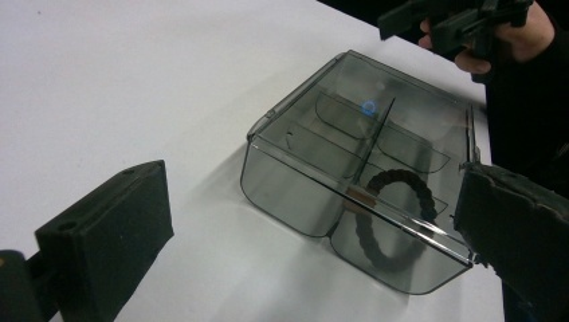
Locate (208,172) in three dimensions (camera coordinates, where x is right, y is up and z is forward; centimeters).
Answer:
(-4.9, -0.7, 19.0)

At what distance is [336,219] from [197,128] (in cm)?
12.5

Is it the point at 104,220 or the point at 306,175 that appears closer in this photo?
the point at 104,220

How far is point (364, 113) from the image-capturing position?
29.3cm

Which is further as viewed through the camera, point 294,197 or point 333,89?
point 333,89

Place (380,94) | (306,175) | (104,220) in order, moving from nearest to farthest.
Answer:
(104,220), (306,175), (380,94)

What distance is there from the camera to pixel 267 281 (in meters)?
0.149

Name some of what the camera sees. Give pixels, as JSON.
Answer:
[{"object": "small blue ring", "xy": [368, 109]}, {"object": "dark braided ring", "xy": [392, 219]}]

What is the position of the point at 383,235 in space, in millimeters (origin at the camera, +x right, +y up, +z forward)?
(48, -36, 142)

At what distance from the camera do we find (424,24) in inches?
13.02

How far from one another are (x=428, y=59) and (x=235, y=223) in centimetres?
46.8

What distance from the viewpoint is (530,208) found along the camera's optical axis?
65 millimetres

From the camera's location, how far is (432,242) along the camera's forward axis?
13.1 cm

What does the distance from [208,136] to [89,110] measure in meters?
0.083

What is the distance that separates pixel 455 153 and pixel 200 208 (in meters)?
0.194

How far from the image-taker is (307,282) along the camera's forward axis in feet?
0.506

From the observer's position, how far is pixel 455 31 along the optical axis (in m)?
0.254

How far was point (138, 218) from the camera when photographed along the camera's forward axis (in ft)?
0.229
